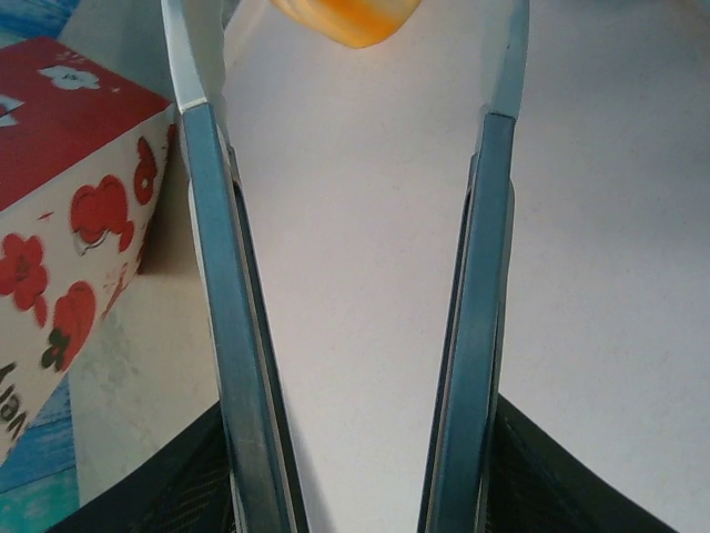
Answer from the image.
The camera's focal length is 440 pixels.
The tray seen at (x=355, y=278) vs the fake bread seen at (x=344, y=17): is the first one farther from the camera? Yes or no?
yes
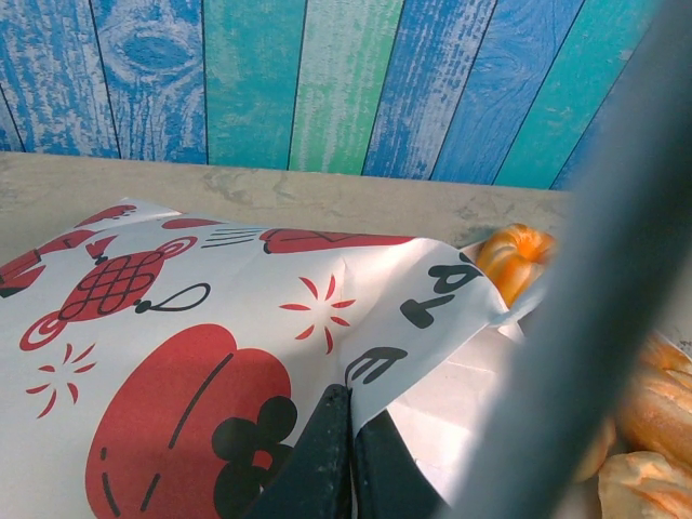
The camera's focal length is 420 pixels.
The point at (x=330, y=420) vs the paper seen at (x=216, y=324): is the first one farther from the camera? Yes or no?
no
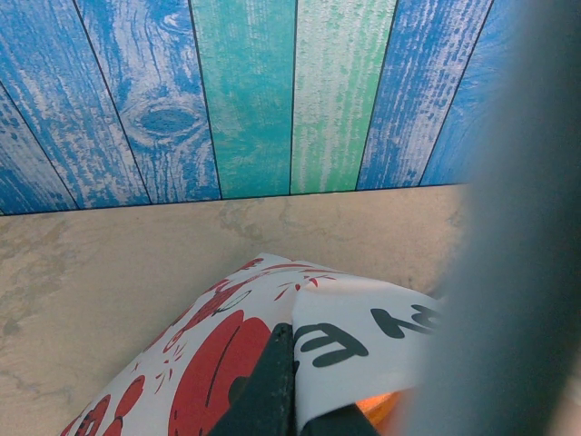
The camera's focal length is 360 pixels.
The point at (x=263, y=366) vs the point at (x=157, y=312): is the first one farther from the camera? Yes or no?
no
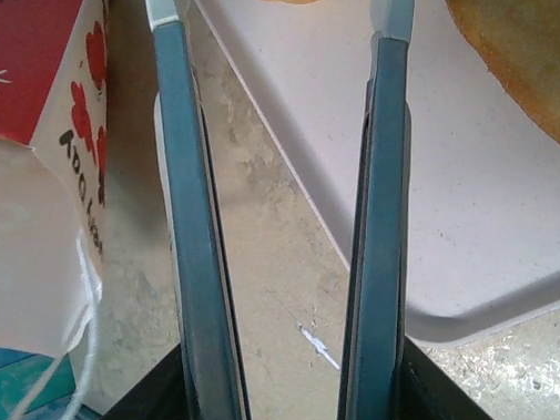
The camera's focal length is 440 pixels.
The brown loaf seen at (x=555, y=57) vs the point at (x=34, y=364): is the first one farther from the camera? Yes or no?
no
